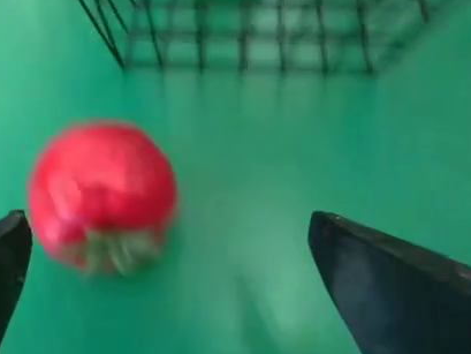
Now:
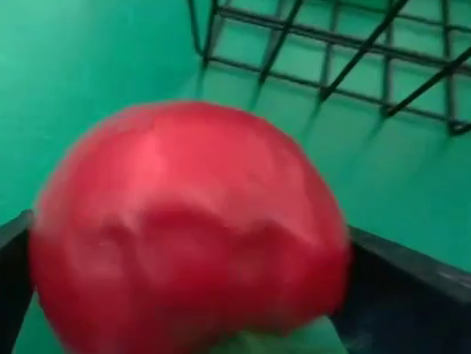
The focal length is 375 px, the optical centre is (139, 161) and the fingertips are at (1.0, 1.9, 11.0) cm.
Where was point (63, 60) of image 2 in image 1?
[36, 89]
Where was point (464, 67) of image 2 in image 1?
[289, 32]
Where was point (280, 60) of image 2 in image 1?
[170, 53]
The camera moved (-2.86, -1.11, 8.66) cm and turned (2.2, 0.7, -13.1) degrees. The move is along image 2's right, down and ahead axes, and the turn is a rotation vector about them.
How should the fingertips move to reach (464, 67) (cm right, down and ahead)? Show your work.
In image 1: (289, 32)
Lens distortion: small
With the camera's turn undone = (289, 32) rotated by (-2.2, -0.7, 13.1) degrees = (305, 84)
Shift in x = 305 - 464 = -159 px
Pixels from centre = 305 - 139 = 166 px
Depth = (focal length * move right - pixels from centre * move ahead) / shift = (375 * (-2.86) - 166 * 8.66) / (-159) = (-1072.5 - 1437.56) / (-159) = -2510.06 / (-159) = 15.8 cm
Right of the camera ≈ 13.9 cm
Down from the camera ≈ -4.0 cm
From the fingertips = (right, down, depth) - fingertips = (13.9, -4.0, 15.8) - (1.0, 1.9, 11.0) = (12.9, -5.9, 4.8) cm
Would the fingertips close on that exact spot? no
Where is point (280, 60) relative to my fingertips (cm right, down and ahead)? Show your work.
In image 1: (170, 53)
Lens distortion: small
With the camera's turn undone = (170, 53) rotated by (-2.2, -0.7, 13.1) degrees = (187, 78)
Shift in x = 187 - 280 = -93 px
Pixels from centre = 187 - 139 = 48 px
Depth = (focal length * move right - pixels from centre * move ahead) / shift = (375 * (-2.86) - 48 * 8.66) / (-93) = (-1072.5 - 415.68) / (-93) = -1488.18 / (-93) = 16.0 cm
Right of the camera = (x - centre x) * depth / focal length = (280 - 139) * 16.0 / 375 = 6.0 cm
Down from the camera = (y - centre y) * depth / focal length = (60 - 161) * 16.0 / 375 = -4.3 cm
From the fingertips = (right, down, depth) - fingertips = (6.0, -4.3, 16.0) - (1.0, 1.9, 11.0) = (5.0, -6.2, 5.0) cm
Would the fingertips close on that exact spot? no
